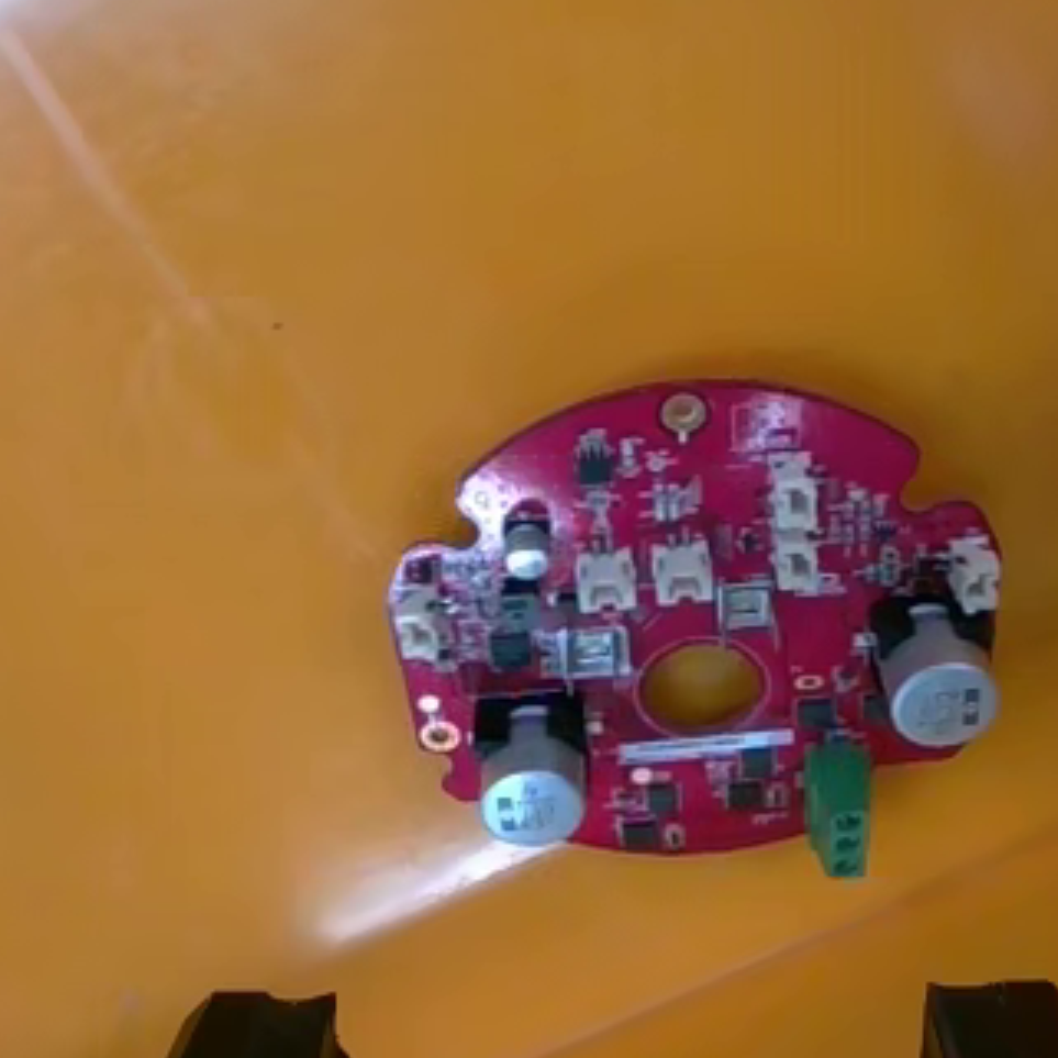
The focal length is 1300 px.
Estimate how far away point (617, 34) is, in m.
0.176
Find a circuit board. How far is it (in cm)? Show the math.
Position in the image: (581, 555)
Edges: (403, 669), (997, 561)
Size in pixels = sqrt((997 - 403)^2 + (669 - 561)^2) = 604 px
Real size ≈ 9.0 cm
Depth = focal length * real size / size in pixels = 1300 * 9.0 / 604 = 19.4 cm
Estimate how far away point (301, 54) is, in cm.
17.5
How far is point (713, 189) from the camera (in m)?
0.183
